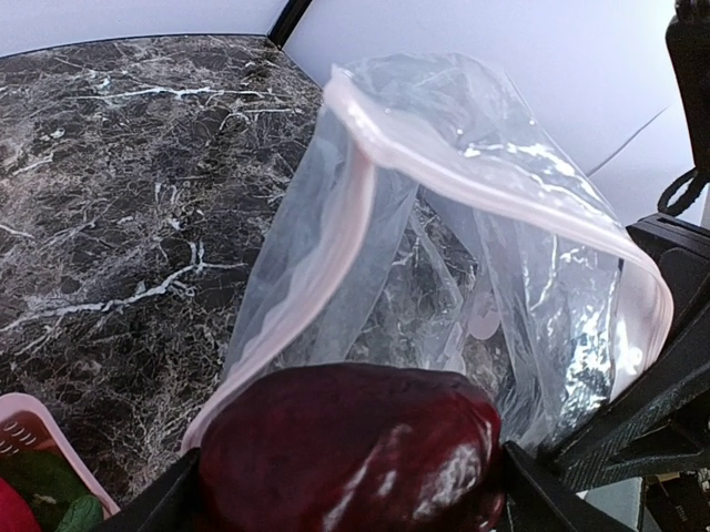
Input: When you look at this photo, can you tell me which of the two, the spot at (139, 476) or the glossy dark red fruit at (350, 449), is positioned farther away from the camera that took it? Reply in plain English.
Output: The spot at (139, 476), it's more distant.
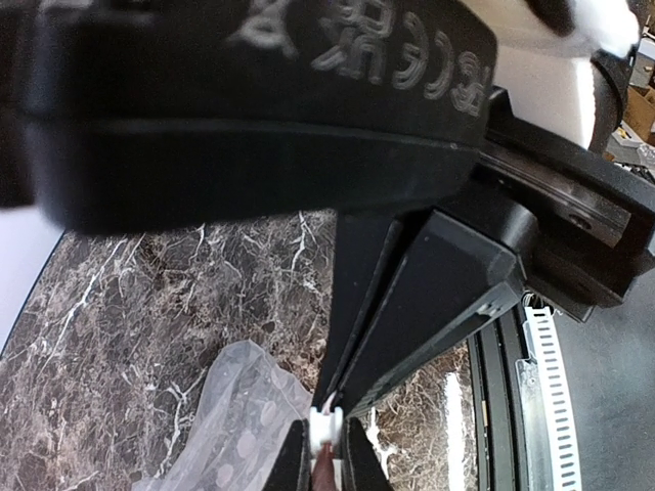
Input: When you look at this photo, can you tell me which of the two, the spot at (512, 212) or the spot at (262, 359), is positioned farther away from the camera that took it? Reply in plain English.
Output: The spot at (262, 359), it's more distant.
